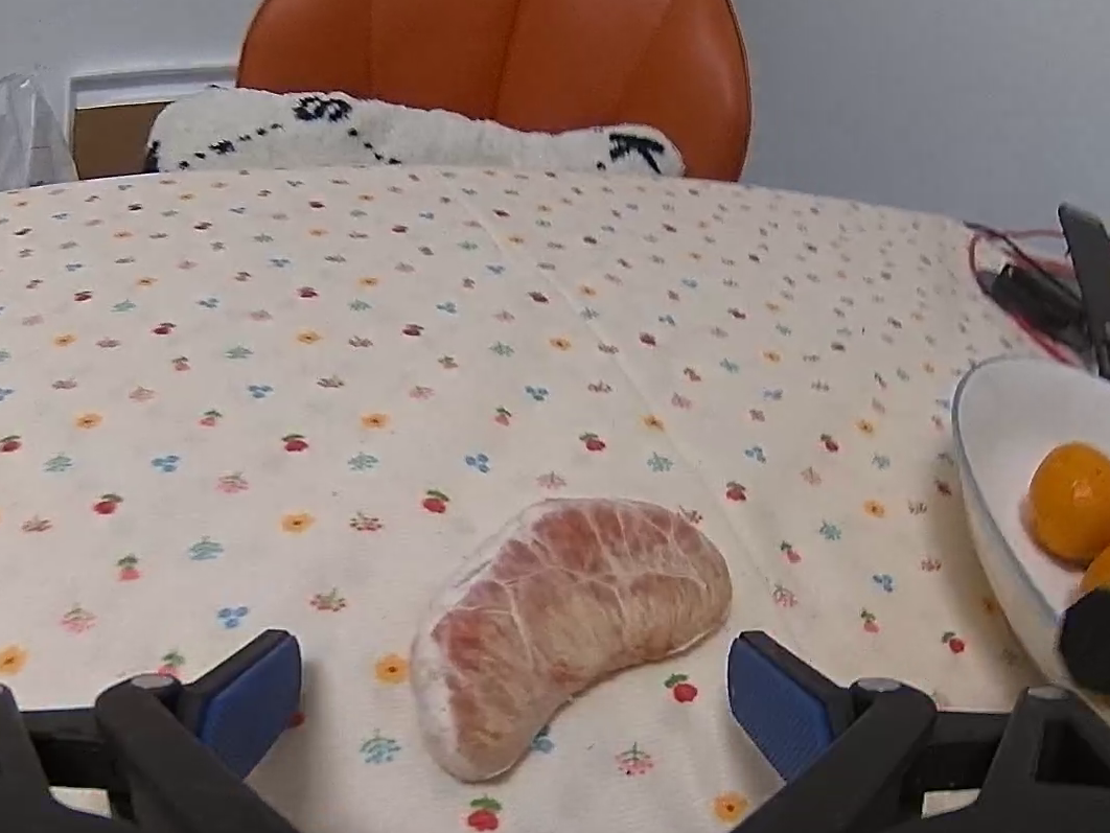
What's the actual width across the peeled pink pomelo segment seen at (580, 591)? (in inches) 1.5
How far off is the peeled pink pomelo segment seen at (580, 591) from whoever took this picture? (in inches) 6.6
